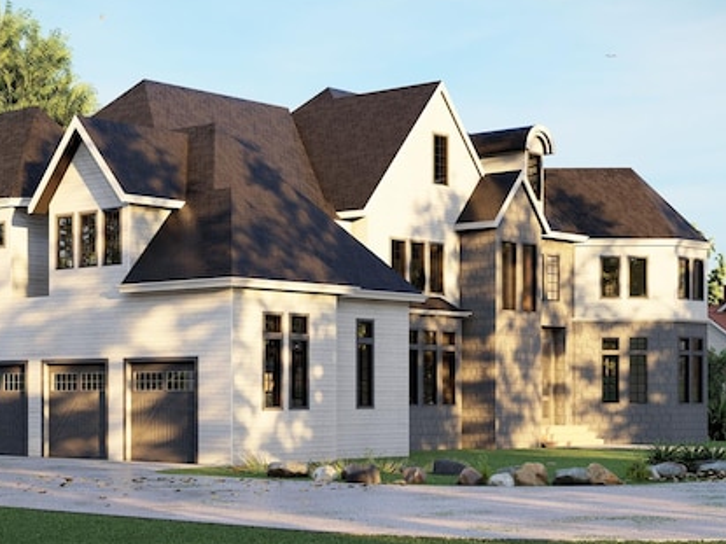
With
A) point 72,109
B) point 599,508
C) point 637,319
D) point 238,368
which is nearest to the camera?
point 599,508

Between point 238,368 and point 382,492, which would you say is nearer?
point 382,492

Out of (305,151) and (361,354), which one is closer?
(361,354)

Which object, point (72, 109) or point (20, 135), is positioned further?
point (72, 109)

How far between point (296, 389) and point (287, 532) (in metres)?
16.0

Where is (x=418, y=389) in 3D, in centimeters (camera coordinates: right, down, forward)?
(153, 321, 3930)

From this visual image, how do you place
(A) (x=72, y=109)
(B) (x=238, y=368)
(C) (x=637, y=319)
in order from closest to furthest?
(B) (x=238, y=368)
(C) (x=637, y=319)
(A) (x=72, y=109)

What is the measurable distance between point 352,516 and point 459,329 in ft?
72.0

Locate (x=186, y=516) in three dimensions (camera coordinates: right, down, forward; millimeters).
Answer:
(-2416, 3350, 19529)

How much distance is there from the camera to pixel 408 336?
37575 millimetres

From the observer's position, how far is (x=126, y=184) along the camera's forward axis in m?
33.4

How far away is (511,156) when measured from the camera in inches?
1734

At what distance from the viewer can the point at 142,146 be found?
34964 millimetres

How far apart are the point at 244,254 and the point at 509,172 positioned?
12.8m

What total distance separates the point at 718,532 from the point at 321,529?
4.81 meters

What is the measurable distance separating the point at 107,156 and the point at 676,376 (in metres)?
22.2

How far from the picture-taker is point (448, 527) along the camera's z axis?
59.1 ft

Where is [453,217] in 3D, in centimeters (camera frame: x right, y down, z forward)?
(265, -158, 4190)

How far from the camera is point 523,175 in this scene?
138 feet

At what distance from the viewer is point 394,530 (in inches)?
691

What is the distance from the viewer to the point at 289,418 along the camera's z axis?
32866 mm

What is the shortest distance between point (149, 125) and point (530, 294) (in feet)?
40.5

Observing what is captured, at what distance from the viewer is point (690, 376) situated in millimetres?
48124
